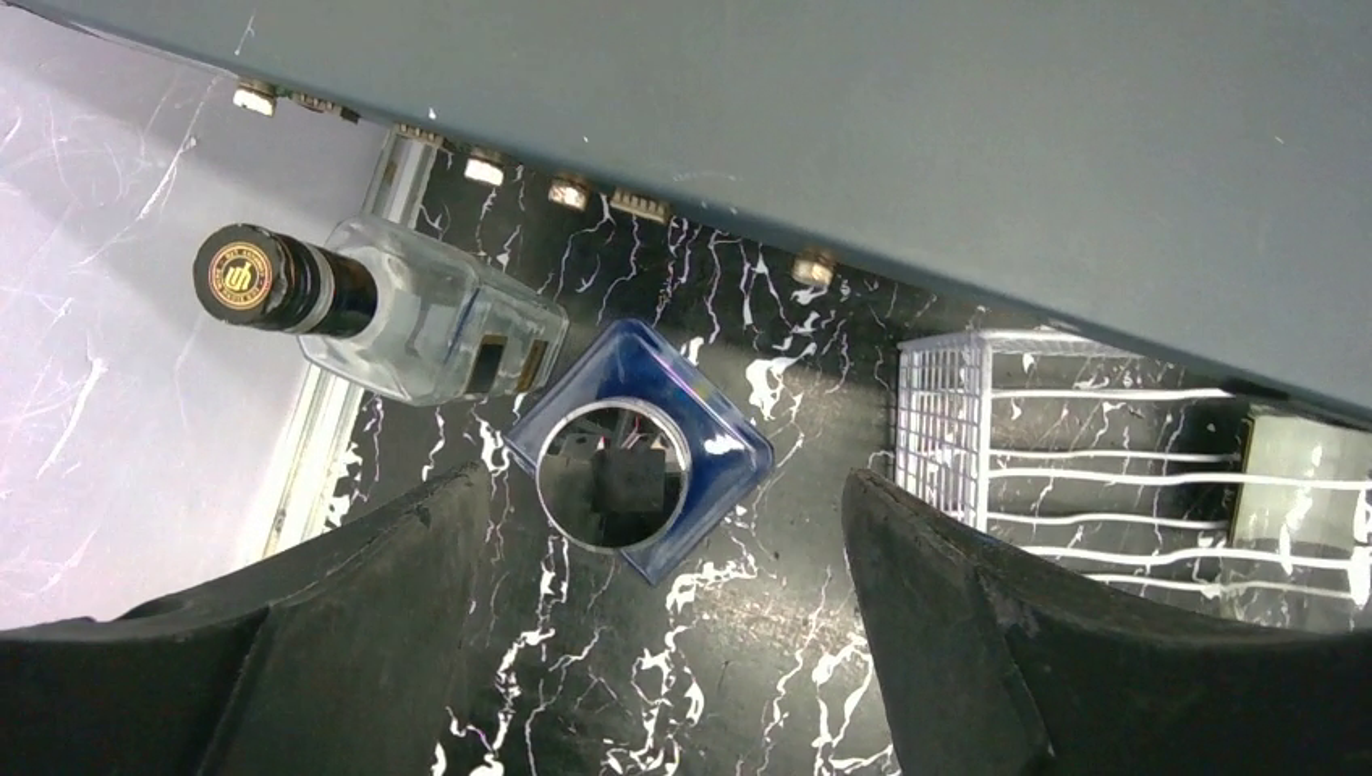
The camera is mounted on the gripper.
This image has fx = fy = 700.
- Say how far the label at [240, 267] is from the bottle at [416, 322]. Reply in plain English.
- Best guess: 3.2 inches.
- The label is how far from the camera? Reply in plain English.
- 7.5 inches from the camera.
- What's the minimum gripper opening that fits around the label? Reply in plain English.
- The label: about 0.7 inches.
